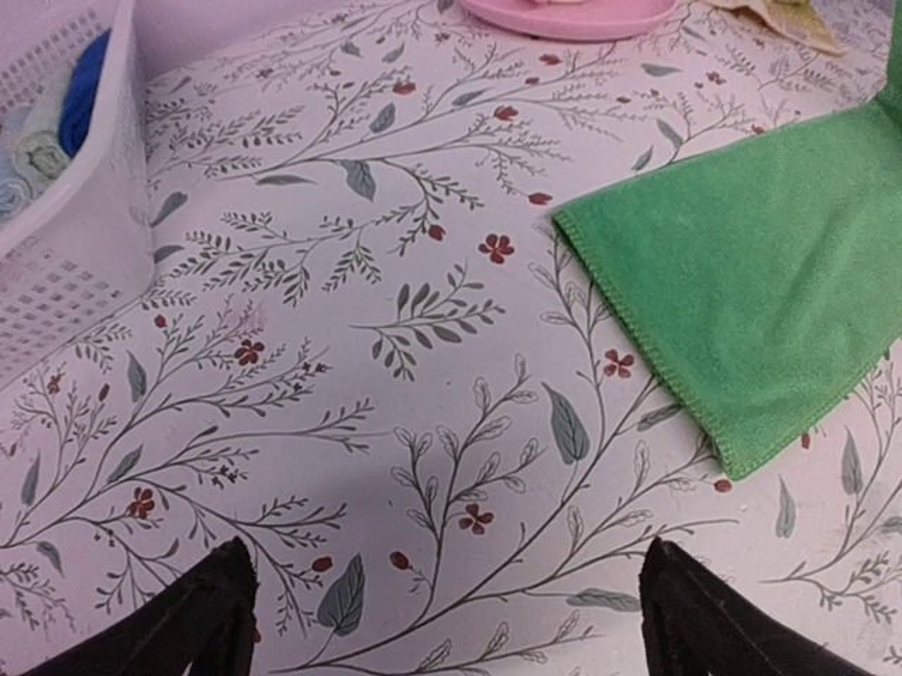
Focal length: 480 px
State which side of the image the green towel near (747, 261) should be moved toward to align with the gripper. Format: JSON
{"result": "left"}
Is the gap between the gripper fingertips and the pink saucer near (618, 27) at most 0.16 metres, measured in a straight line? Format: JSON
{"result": false}
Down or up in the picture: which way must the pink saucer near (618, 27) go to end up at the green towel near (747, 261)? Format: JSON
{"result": "down"}
